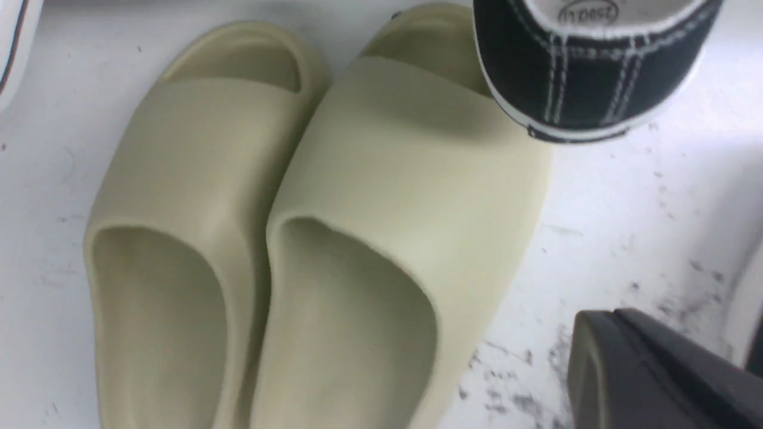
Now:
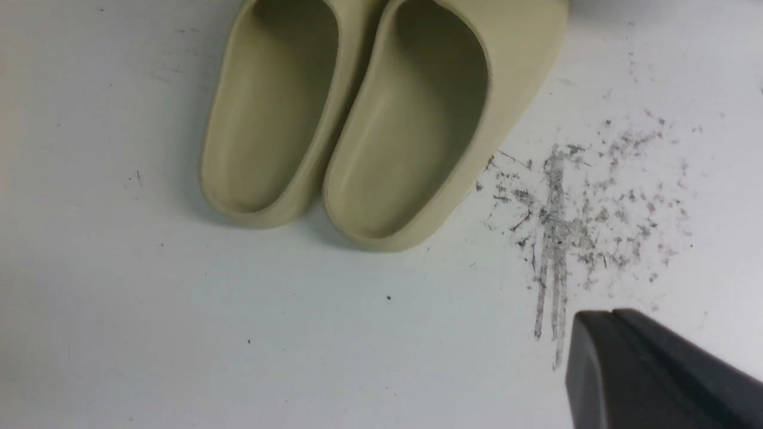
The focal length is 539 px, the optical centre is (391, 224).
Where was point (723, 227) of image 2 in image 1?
out of view
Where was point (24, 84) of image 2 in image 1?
out of view
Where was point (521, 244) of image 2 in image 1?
out of view
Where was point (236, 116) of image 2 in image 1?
[124, 364]
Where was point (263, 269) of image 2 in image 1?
out of view
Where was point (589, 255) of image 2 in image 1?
out of view
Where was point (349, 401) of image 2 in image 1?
out of view
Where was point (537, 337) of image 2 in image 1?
out of view
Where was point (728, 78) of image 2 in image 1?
out of view
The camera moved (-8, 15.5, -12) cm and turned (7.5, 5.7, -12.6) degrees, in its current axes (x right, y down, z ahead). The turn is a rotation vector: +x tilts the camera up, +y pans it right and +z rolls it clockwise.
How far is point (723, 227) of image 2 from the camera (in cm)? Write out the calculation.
Match in image 1: out of view, so can't triangulate
Estimated depth ≈ 33.5 cm
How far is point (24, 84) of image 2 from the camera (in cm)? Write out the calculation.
Match in image 1: out of view, so can't triangulate
Estimated depth ≈ 50.9 cm
